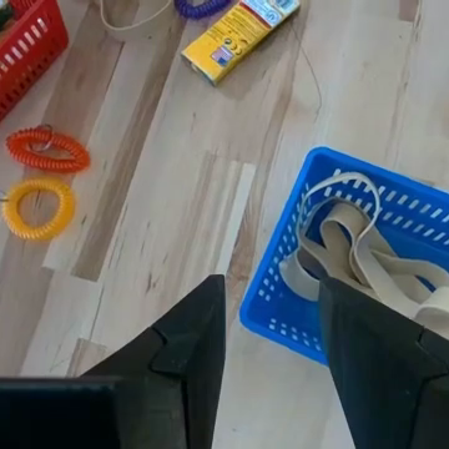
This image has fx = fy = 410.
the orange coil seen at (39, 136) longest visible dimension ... 6.3cm
